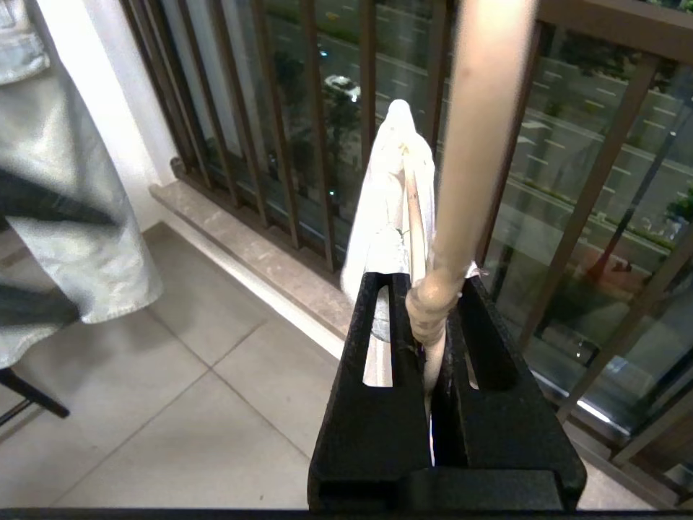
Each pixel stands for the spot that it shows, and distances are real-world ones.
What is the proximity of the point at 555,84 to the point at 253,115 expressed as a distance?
2.285ft

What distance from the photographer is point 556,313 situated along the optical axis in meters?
0.750

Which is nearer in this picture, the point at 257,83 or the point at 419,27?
the point at 419,27

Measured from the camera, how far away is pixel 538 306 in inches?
29.94

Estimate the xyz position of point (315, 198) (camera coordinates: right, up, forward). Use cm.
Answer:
(-6.9, 13.9, 107.7)

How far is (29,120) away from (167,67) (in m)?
0.542

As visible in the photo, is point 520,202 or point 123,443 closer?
point 520,202

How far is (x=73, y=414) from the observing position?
134.6 centimetres

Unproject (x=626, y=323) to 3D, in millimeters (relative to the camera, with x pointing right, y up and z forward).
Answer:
(411, -94, 656)

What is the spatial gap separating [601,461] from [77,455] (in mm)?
1268

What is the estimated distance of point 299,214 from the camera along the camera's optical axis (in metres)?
1.177

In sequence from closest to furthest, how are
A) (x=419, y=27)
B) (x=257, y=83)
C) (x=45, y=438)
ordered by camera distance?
(x=419, y=27)
(x=257, y=83)
(x=45, y=438)

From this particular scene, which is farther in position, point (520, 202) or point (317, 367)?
point (317, 367)

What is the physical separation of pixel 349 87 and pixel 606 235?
46.5 cm

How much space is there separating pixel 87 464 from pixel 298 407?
22.25 inches

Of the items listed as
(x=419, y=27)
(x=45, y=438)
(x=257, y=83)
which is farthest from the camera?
(x=45, y=438)

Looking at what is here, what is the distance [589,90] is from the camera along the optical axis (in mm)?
502

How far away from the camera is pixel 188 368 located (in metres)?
1.370

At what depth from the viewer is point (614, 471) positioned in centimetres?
80.2

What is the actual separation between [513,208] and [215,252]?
1.054m

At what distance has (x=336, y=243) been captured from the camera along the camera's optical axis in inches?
45.07

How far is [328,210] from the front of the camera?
105.6cm

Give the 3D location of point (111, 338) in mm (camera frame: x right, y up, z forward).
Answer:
(-718, -241, 1475)
